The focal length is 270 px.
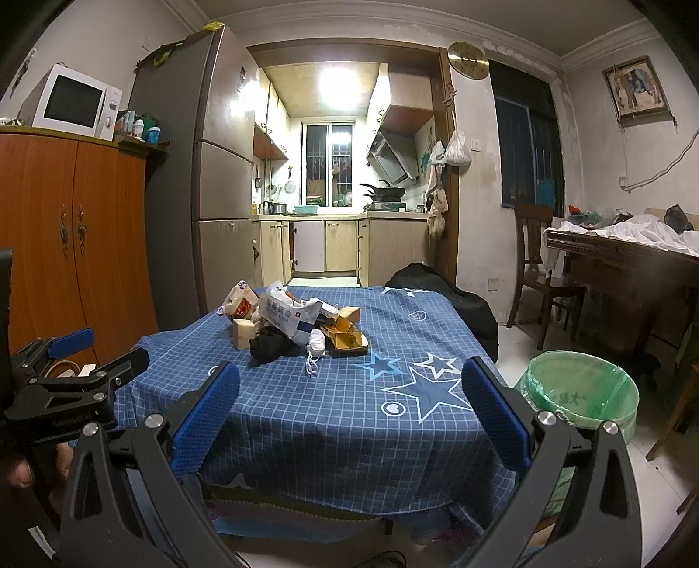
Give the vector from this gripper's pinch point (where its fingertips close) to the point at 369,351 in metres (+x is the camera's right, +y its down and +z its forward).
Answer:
(0.025, 0.062, 0.289)

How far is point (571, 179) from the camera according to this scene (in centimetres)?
164.3

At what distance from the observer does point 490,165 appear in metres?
1.568

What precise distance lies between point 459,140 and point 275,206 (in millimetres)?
2490

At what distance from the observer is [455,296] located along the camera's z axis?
1.581m

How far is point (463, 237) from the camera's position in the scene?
66.00 inches

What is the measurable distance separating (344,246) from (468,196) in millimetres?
2081

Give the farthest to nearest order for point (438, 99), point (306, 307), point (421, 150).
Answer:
point (421, 150), point (438, 99), point (306, 307)

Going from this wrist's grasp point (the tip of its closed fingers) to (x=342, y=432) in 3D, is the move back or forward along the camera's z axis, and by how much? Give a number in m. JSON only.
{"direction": "forward", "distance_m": 0.133}

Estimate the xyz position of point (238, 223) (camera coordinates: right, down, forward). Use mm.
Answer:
(-635, -366, 1364)

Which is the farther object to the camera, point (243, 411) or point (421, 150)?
point (421, 150)

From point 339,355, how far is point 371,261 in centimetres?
163.2

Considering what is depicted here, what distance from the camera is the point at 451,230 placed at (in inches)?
66.81

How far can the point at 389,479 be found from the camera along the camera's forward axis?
257mm

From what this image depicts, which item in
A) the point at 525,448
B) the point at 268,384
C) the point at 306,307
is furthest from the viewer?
the point at 306,307

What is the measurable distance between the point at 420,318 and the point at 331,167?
3772mm

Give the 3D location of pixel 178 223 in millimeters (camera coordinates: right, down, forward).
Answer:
(-760, -286, 970)

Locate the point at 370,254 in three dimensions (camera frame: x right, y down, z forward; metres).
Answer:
(0.129, -0.256, 1.983)

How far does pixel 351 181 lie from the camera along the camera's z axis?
3.837 m

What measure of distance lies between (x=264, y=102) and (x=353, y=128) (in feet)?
5.866

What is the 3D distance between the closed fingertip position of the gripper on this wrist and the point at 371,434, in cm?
17.6

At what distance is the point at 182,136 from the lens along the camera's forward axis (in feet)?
2.875

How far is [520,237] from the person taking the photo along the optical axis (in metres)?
1.662

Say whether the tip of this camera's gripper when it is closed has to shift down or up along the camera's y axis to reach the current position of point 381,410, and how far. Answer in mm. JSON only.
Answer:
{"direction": "down", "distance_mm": 102}

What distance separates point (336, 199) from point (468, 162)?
2.641 meters

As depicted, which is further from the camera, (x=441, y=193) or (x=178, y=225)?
(x=441, y=193)

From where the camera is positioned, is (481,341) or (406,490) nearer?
(406,490)
